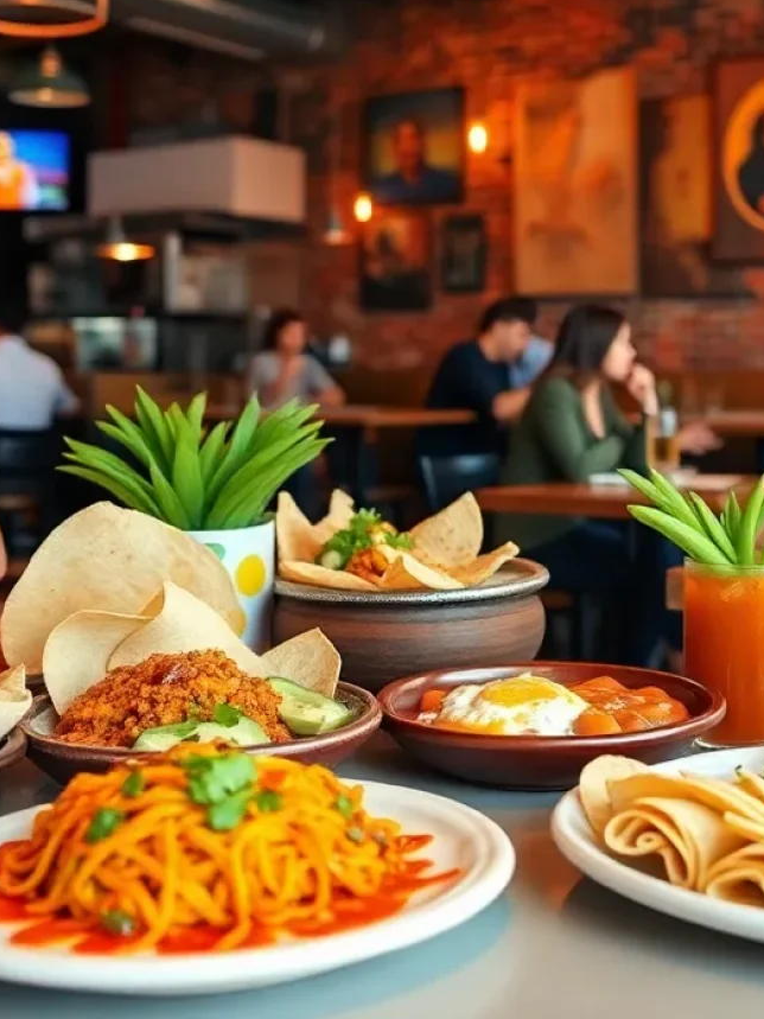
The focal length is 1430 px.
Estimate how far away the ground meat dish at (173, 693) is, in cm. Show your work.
Opposite edges: (58, 717), (279, 710)
Physical size ≈ 15.3 cm
Size in pixels = √((279 - 58)² + (717 - 710)²) = 221 px
Depth = focal length · physical size / size in pixels = 1430 · 15.3 / 221 = 99.0 cm
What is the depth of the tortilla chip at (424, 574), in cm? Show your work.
Opposite edges: (380, 579), (464, 584)
Physical size ≈ 7.7 cm
Size in pixels = √((464 - 380)² + (584 - 579)²) = 84 px
Depth = focal length · physical size / size in pixels = 1430 · 7.7 / 84 = 131.1 cm
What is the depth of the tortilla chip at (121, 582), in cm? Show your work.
Opposite edges: (0, 632), (234, 588)
Physical size ≈ 20.3 cm
Size in pixels = √((234 - 0)² + (632 - 588)²) = 238 px
Depth = focal length · physical size / size in pixels = 1430 · 20.3 / 238 = 122.0 cm
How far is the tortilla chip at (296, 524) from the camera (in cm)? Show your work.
Opposite edges: (284, 491), (284, 562)
Physical size ≈ 7.8 cm
Size in pixels = 562 - 491 = 71 px
Depth = focal length · physical size / size in pixels = 1430 · 7.8 / 71 = 157.1 cm
